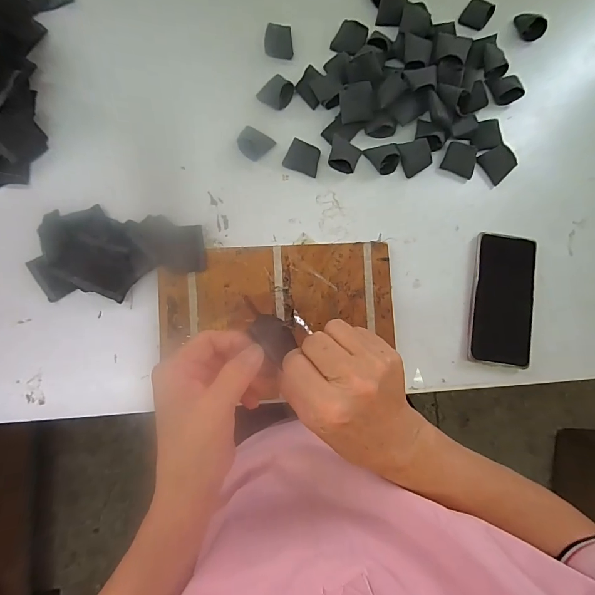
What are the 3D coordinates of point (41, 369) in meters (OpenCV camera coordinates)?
(-0.293, 0.083, 0.411)

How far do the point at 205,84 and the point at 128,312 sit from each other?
30.7 centimetres

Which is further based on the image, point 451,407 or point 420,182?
point 451,407

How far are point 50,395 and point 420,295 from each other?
1.478 feet

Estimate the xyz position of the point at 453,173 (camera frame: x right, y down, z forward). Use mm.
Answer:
(201, -160, 463)

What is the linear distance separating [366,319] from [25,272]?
399 mm

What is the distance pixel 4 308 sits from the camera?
1.348 ft

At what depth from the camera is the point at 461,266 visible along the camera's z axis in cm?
45.4

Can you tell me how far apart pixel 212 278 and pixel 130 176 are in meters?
0.16

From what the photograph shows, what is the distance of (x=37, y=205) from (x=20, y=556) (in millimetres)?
1051

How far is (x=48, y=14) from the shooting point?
45.0 cm

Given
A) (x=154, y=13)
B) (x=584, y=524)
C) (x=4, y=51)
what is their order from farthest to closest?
1. (x=154, y=13)
2. (x=4, y=51)
3. (x=584, y=524)

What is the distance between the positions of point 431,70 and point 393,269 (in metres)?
0.24

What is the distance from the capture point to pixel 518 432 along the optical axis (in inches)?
47.49

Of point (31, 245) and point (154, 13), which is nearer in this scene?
point (31, 245)

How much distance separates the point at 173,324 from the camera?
1.343 feet

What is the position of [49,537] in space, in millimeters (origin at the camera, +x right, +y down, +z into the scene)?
(-705, 684, 1020)

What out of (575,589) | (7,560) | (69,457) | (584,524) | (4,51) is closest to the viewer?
(575,589)

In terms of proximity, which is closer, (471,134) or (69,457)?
(471,134)

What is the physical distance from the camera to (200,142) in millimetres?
447

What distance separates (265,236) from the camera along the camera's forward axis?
44.1cm

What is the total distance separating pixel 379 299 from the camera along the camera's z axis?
16.89 inches

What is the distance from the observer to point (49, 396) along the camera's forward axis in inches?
16.02
